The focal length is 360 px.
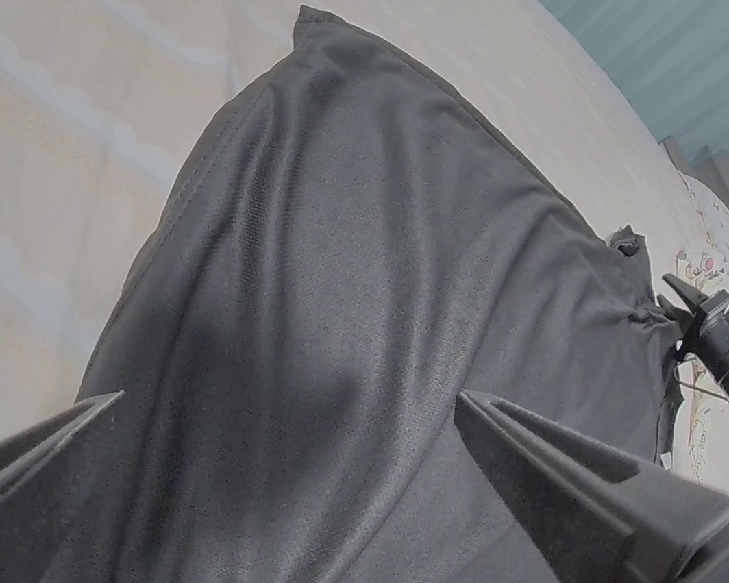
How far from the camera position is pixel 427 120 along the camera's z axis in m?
0.24

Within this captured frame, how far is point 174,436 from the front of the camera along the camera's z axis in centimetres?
11.2

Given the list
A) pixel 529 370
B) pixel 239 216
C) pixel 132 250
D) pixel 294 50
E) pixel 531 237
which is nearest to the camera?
pixel 132 250

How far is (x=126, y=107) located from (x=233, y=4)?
0.13m

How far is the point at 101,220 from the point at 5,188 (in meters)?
0.04

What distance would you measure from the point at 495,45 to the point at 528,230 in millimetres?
321

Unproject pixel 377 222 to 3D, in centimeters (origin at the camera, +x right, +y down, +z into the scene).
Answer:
(0.8, -3.6, 19.0)

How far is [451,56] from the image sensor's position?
0.32 metres

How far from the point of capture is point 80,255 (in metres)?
0.11

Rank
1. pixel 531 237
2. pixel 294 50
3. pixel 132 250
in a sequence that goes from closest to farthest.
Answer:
pixel 132 250 → pixel 294 50 → pixel 531 237

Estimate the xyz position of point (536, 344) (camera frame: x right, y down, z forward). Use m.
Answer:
(0.119, 0.039, 0.243)

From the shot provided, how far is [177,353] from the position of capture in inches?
4.69

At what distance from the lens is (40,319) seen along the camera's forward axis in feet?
0.31

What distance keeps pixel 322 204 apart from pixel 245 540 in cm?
15.2

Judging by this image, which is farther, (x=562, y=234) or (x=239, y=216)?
(x=562, y=234)

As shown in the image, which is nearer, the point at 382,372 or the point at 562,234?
the point at 382,372

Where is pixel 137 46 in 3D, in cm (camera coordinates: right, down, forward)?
(-12.1, -13.3, 13.8)

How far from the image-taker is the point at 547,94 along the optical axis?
17.82 inches

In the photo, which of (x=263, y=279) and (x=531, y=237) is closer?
(x=263, y=279)

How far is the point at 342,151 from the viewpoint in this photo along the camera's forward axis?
189mm

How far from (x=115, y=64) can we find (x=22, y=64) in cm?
4.9

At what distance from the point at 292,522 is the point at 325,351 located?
0.07 metres

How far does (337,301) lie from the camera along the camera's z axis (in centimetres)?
16.6
